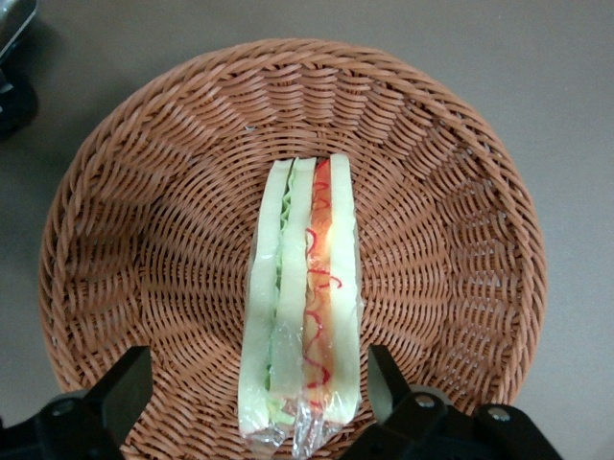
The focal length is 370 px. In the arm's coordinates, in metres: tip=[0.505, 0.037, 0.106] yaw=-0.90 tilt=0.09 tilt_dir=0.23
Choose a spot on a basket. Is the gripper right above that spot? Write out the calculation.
Basket: at (154, 211)
Where the gripper would land: (282, 353)
Offset right in the picture ≈ -0.086 m
Offset up in the picture ≈ 0.062 m
Picture right, in the arm's axes = (cos(yaw), sin(yaw)) = (cos(-0.90), sin(-0.90)) = (0.622, -0.783)
Picture up, in the arm's axes = (-sin(yaw), cos(yaw)) = (0.783, 0.622)
Move = offset right × picture right + offset up × picture up = -0.086 × (0.622, -0.783) + 0.062 × (0.783, 0.622) = (-0.005, 0.106) m
New position = tip + move = (0.505, 0.037) + (-0.005, 0.106) = (0.500, 0.143) m
Length of the move = √((-0.005)² + 0.106²) = 0.106 m
Lined up (within 0.02 m)? 0.106 ≥ 0.02, so no
